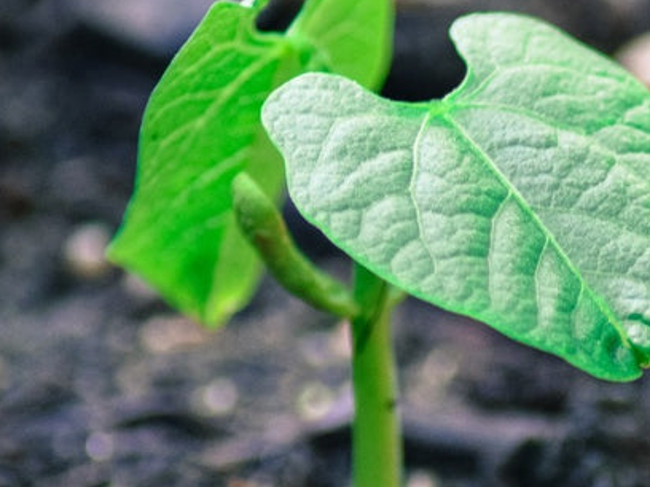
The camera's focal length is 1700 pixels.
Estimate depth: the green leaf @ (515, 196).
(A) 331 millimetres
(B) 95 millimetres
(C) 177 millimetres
C
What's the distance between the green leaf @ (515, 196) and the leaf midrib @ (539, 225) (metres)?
0.004 metres.
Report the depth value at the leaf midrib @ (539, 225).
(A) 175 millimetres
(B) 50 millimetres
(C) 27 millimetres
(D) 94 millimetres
A
